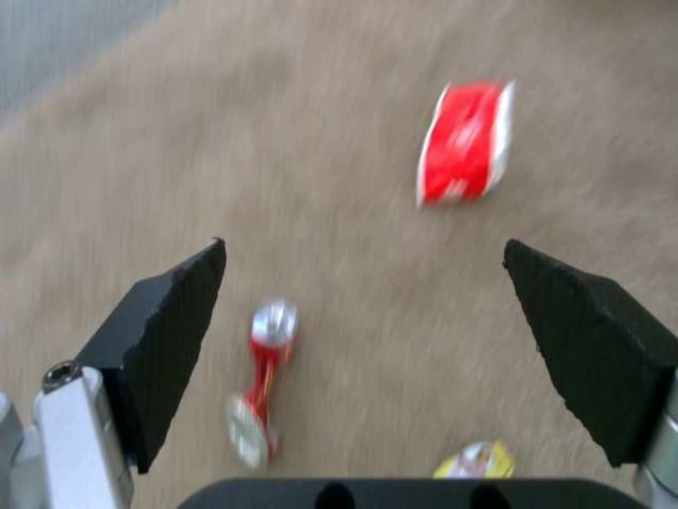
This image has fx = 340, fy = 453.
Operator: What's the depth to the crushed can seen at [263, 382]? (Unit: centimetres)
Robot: 34.1
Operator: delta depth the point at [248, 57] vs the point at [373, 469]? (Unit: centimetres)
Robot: 26.6
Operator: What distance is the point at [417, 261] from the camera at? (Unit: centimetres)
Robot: 40.4
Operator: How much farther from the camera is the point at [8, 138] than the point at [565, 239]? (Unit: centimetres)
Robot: 10.7
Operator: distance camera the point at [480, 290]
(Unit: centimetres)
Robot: 38.6
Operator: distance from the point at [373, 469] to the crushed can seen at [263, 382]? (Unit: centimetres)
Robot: 12.4
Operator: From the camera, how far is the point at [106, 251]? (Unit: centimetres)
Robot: 42.5
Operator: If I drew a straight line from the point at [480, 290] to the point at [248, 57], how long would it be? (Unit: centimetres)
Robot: 47.1
